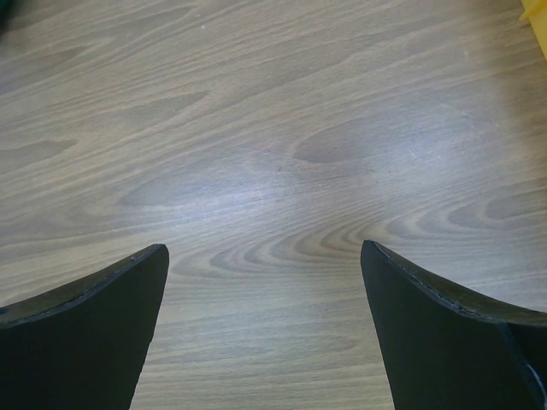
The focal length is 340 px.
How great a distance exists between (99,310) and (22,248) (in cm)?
29.8

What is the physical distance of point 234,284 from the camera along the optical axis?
267 millimetres

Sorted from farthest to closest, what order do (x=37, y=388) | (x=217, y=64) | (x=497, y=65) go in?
(x=217, y=64)
(x=497, y=65)
(x=37, y=388)

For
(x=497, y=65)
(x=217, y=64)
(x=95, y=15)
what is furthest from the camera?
(x=95, y=15)

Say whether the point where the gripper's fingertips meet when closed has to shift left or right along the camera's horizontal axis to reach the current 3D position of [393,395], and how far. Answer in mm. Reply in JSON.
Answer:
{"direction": "right", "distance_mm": 45}

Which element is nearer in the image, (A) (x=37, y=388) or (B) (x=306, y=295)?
(A) (x=37, y=388)

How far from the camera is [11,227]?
1.056 feet

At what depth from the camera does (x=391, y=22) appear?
0.23 metres

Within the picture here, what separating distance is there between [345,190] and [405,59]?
100mm

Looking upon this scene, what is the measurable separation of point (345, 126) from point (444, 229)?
0.323 ft

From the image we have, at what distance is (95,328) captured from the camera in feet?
0.29

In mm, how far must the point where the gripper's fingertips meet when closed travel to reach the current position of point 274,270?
113

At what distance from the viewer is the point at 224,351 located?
27.0 centimetres

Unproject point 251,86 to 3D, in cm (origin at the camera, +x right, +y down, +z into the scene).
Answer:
(-1.8, -9.3, 26.1)

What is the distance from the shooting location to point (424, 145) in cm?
23.1

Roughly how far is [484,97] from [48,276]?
1.269 ft

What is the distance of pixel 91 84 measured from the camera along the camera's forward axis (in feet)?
0.98

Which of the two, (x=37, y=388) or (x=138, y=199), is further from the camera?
(x=138, y=199)

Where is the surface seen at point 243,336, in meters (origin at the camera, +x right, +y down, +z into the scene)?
(-0.025, 0.102, 0.266)

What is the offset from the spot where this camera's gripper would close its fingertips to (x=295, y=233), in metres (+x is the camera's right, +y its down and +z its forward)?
(0.020, 0.000, 0.105)

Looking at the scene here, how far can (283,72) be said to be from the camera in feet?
0.84

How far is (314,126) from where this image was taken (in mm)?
249

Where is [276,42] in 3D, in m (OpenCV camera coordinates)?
(0.001, -0.126, 0.256)

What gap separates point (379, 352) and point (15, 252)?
1.113 ft

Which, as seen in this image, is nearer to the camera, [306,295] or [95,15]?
[306,295]

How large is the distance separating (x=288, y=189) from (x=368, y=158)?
0.06 m

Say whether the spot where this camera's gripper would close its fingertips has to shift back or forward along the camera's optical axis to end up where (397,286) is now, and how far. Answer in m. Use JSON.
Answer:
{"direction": "back", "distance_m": 0.042}
